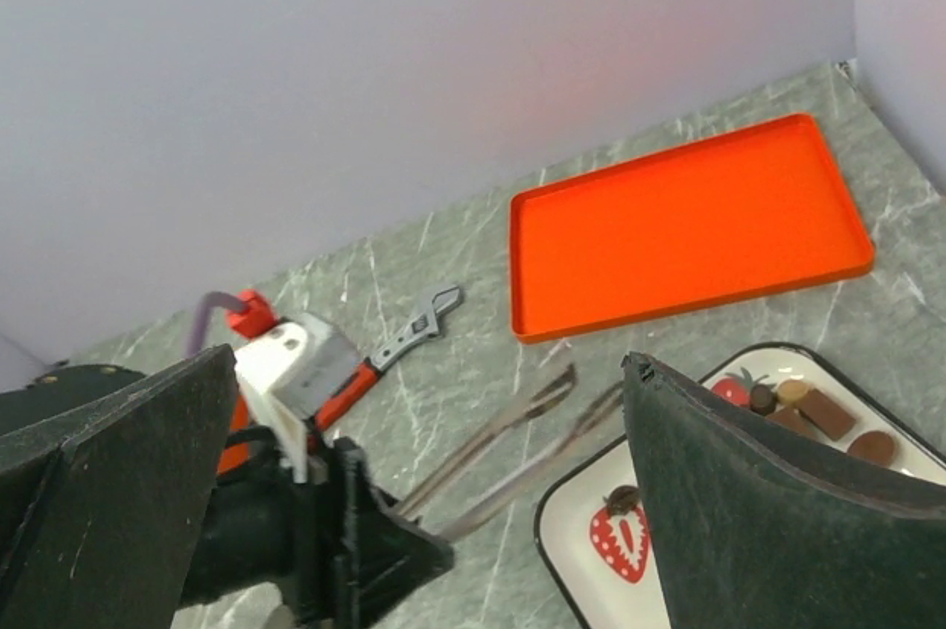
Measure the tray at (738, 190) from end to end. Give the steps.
True size ≈ 32.6 cm
Endpoints: (510, 270), (847, 189)
Size in pixels = √((847 - 510)² + (270 - 189)²) = 347 px
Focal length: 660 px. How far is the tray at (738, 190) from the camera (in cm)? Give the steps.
Distance = focal length × true size / size in pixels = 660 × 32.6 / 347 = 62.0 cm
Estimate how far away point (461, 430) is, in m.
0.628
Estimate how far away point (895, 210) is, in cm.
56.7
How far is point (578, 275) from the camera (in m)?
0.676
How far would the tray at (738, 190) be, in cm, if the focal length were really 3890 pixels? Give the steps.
Distance = focal length × true size / size in pixels = 3890 × 32.6 / 347 = 365.5 cm
